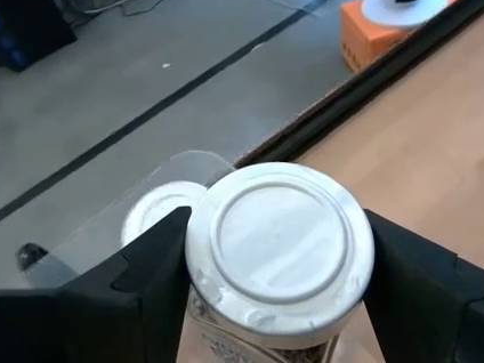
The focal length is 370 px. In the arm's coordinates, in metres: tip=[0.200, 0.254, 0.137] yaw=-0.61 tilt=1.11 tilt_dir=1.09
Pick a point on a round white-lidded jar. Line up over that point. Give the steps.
Round white-lidded jar: at (279, 249)
Where the gripper would land: (262, 225)
Gap right in the picture ≈ 0.006 m
Gap up in the picture ≈ -0.018 m
Picture right, in the arm's axes = (cos(yaw), sin(yaw)) = (cos(-0.61), sin(-0.61)) = (0.820, -0.573)
Picture up, in the arm's axes = (-sin(yaw), cos(yaw)) = (0.573, 0.820)
Move = gap right * picture right + gap up * picture up = 0.006 * (0.820, -0.573) + (-0.018) * (0.573, 0.820) = (-0.005, -0.018) m
Goal = tip + move = (0.200, 0.254) + (-0.005, -0.018) = (0.195, 0.236) m
Length of the move = sqrt((-0.005)^2 + (-0.018)^2) = 0.019 m
Already lined up (within 0.02 m)? 0.019 < 0.02, so yes
